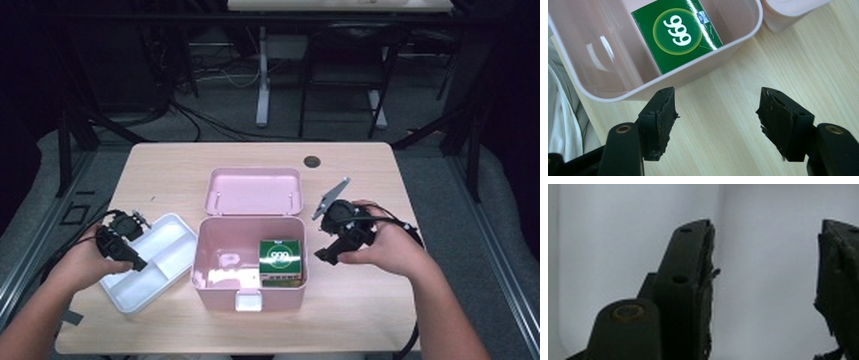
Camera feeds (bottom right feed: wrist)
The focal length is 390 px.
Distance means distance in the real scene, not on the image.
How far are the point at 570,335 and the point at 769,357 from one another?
0.316 ft

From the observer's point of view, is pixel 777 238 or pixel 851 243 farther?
pixel 777 238

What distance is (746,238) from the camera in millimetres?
173

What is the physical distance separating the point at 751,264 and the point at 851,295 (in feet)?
0.31

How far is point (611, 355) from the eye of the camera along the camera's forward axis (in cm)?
6.3

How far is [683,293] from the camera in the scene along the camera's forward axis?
3.01 inches

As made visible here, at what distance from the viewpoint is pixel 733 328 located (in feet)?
0.60

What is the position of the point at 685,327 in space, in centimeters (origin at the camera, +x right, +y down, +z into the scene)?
(-0.3, 1.1, 7.8)

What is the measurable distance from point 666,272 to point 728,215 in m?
0.09

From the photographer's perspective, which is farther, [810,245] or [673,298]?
[810,245]

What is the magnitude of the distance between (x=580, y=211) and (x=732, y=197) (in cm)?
7.0

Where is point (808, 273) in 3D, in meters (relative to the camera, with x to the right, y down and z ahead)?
(0.048, 0.001, 0.174)

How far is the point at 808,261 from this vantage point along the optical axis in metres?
0.17

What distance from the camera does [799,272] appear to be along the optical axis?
17.4cm

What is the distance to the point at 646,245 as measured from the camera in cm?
17.9

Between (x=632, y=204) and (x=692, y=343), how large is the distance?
0.365 ft

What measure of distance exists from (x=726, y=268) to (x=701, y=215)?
2.7 cm

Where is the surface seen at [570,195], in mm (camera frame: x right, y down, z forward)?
(-60, -35, 178)

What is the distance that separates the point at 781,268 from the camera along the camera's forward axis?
0.572 ft

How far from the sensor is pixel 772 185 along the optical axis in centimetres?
16.5
